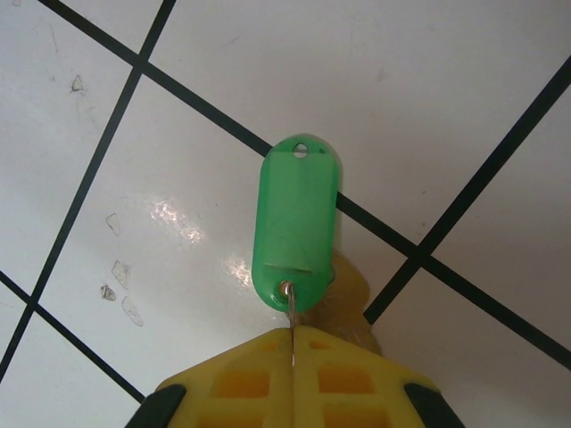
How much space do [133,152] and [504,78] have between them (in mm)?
106

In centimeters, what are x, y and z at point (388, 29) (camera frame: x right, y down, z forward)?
(2.6, -4.7, 8.8)

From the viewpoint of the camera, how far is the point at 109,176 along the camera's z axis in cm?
11.7

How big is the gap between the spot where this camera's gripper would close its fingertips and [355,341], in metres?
0.019

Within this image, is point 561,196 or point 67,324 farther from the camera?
point 67,324

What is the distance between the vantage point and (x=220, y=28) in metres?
0.099

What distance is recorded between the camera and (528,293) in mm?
87

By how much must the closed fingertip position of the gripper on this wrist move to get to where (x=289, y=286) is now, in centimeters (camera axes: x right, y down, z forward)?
(-0.1, -1.6, 0.3)

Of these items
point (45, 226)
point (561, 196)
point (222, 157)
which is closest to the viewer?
point (561, 196)

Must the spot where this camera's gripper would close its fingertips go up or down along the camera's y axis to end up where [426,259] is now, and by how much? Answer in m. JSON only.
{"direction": "up", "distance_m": 0.023}

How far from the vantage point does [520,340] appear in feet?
0.294

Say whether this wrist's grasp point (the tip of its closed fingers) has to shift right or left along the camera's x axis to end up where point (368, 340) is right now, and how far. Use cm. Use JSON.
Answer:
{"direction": "right", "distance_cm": 2.1}

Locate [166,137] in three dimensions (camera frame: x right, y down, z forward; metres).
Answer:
(-0.037, -0.025, 0.109)

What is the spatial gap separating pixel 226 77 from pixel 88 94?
4.9cm

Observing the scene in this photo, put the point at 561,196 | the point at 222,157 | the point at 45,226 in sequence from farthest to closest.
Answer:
the point at 45,226 → the point at 222,157 → the point at 561,196

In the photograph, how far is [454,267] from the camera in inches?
3.59

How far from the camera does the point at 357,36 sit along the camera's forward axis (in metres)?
0.090

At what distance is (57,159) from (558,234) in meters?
0.152

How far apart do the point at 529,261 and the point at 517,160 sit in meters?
0.025

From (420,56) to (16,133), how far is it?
5.33 inches

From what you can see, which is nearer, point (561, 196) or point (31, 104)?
point (561, 196)

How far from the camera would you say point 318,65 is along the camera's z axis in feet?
0.306

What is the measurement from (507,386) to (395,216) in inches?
2.11

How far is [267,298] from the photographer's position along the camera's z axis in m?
0.099

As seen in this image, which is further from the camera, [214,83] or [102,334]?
[102,334]

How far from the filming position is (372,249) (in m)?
0.096

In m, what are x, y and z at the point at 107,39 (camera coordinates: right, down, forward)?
(-0.056, -0.056, 0.110)
